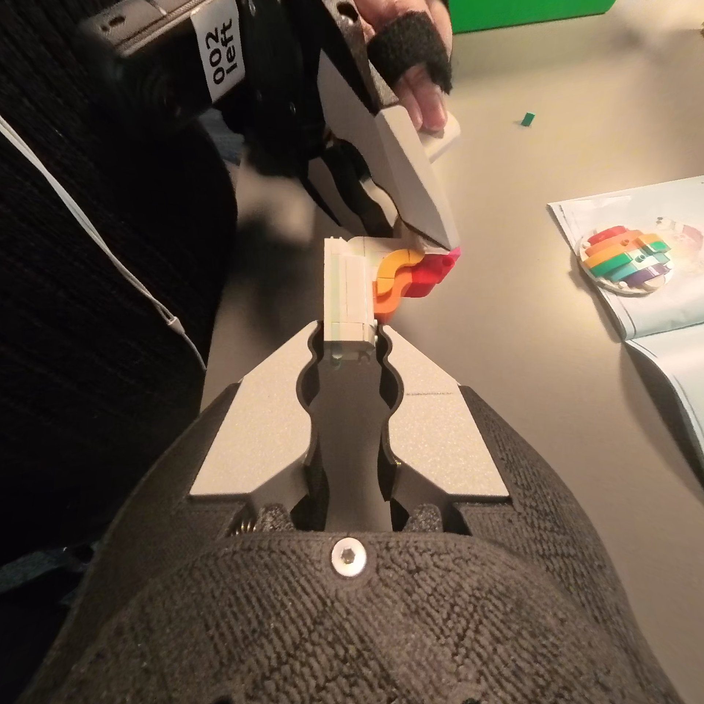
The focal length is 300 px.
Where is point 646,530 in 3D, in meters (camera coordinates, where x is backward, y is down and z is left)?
(-0.173, 0.105, -0.173)

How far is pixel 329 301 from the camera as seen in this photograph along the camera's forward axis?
125 millimetres

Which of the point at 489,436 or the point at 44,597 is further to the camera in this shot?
the point at 44,597

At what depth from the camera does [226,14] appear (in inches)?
5.68

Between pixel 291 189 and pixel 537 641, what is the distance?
0.286 meters

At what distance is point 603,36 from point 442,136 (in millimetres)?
373

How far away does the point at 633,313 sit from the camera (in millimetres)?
211

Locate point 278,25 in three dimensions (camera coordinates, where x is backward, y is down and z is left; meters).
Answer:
(-0.135, -0.149, 0.034)

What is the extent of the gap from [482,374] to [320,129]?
7.22 inches

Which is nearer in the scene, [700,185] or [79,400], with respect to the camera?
[79,400]

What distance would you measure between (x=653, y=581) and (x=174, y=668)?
0.246 meters

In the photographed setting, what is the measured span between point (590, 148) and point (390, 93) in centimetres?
25.9

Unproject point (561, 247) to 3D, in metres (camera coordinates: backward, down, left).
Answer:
(-0.236, -0.084, -0.168)

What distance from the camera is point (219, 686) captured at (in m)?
0.038

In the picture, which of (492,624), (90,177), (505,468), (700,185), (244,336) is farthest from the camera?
(700,185)

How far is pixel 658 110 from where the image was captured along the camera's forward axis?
0.939 feet

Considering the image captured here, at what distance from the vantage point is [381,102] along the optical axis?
0.123 m

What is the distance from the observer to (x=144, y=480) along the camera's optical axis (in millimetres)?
67

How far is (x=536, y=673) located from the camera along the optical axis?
0.127ft

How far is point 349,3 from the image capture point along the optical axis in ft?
0.387

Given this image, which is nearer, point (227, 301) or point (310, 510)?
point (310, 510)

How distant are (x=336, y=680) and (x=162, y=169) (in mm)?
215

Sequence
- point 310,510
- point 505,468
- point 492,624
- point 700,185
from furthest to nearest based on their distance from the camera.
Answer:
point 700,185 > point 310,510 > point 505,468 > point 492,624
